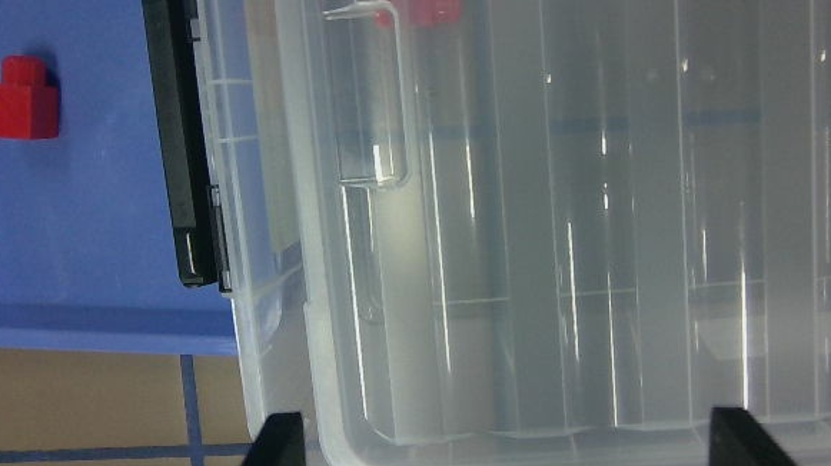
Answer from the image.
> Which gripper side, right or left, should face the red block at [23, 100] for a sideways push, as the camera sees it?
left
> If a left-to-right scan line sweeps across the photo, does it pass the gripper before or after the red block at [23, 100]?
after
